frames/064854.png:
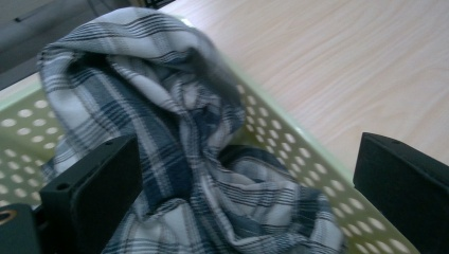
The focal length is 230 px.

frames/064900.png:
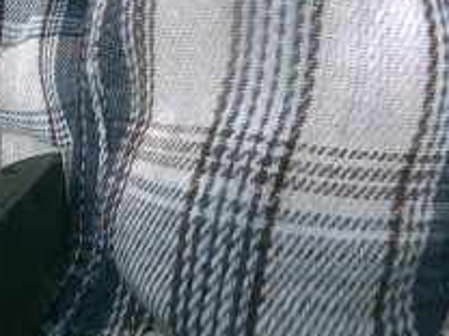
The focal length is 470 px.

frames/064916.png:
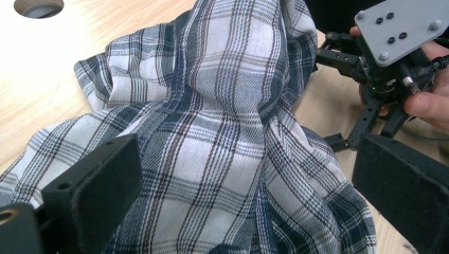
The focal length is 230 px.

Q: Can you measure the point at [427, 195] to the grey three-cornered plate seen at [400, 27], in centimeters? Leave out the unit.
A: 16
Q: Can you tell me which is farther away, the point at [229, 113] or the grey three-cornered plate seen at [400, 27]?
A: grey three-cornered plate seen at [400, 27]
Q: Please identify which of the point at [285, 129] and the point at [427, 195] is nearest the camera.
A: point at [427, 195]
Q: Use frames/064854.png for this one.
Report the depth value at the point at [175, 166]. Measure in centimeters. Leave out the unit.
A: 14
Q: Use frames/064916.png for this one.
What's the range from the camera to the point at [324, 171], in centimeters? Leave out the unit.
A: 17
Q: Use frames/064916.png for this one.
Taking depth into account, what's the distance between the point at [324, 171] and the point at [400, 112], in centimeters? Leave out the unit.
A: 9
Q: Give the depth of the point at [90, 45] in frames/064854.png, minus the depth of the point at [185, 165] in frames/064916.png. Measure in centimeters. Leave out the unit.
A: 3
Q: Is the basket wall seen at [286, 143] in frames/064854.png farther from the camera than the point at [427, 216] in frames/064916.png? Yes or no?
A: Yes.
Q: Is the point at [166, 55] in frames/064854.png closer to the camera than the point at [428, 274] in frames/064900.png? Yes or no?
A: No.
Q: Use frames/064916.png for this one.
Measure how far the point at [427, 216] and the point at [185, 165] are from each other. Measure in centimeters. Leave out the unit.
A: 10
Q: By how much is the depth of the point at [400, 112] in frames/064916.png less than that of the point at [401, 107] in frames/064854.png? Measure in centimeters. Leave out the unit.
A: 5
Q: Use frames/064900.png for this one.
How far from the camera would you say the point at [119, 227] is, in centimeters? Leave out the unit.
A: 6
